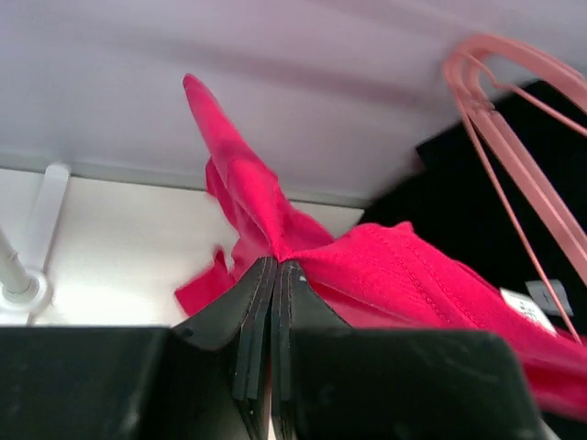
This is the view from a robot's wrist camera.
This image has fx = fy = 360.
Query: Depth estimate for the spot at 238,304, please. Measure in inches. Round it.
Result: ~4 inches
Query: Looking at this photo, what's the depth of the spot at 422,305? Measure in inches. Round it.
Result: ~7 inches
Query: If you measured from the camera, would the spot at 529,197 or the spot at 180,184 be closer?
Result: the spot at 529,197
